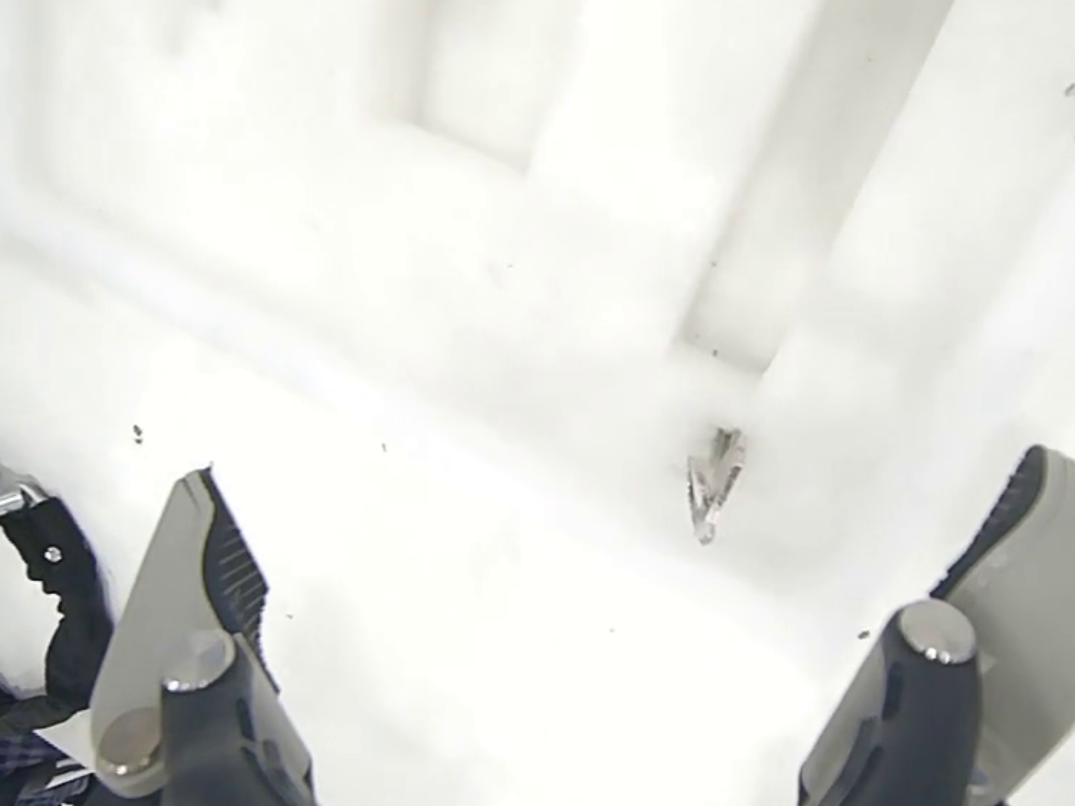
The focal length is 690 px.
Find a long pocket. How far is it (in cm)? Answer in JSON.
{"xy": [830, 132], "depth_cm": 14.0}
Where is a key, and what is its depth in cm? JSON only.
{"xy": [714, 478], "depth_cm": 17.2}
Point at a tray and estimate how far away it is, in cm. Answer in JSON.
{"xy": [270, 276], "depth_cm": 19.7}
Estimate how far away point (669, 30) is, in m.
0.144
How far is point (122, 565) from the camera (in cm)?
34.2
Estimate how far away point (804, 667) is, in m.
0.221
